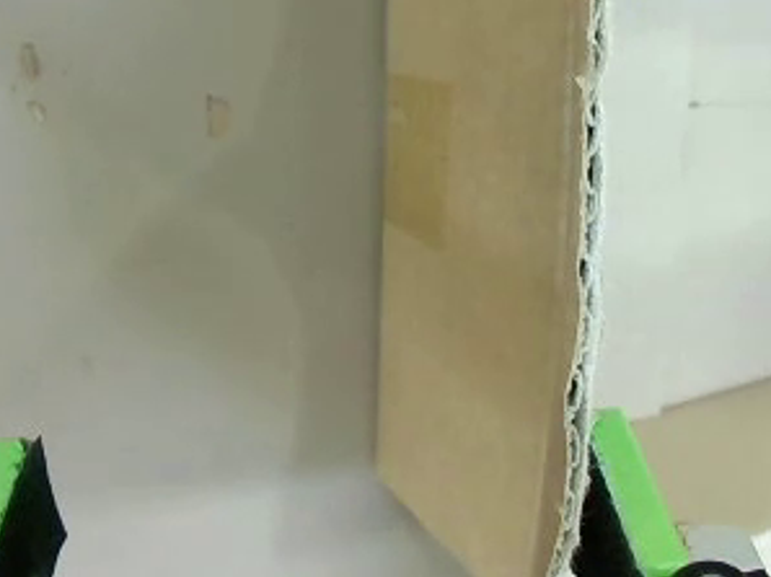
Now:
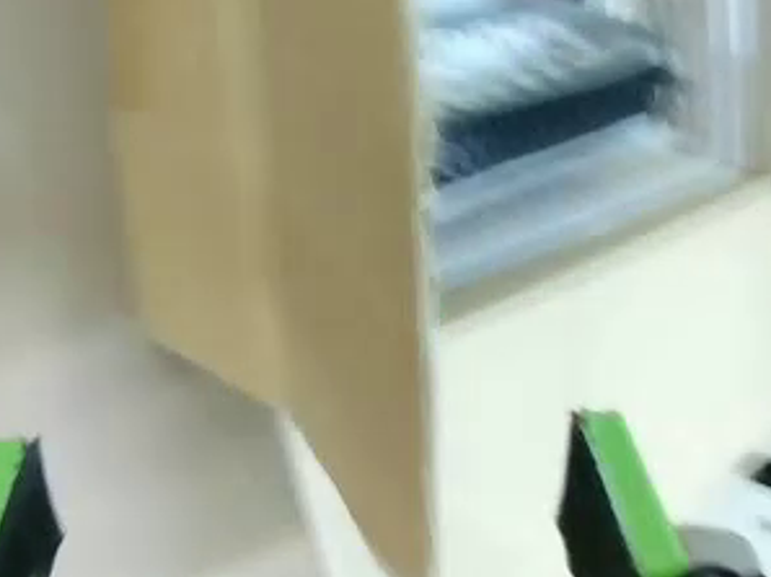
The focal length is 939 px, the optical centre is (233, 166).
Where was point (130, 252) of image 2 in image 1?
[373, 399]
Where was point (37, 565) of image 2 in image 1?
on the gripper
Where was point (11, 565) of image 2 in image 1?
on the gripper
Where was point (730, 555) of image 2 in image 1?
on the gripper
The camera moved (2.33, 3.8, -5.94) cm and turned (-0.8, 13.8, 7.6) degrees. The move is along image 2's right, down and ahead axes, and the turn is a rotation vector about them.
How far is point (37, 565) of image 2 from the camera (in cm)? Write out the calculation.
Same point in image 1: it moves with the camera, so can't triangulate
Depth ≈ 12.4 cm
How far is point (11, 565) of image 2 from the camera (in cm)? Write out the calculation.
Same point in image 1: it moves with the camera, so can't triangulate
Depth ≈ 11.3 cm
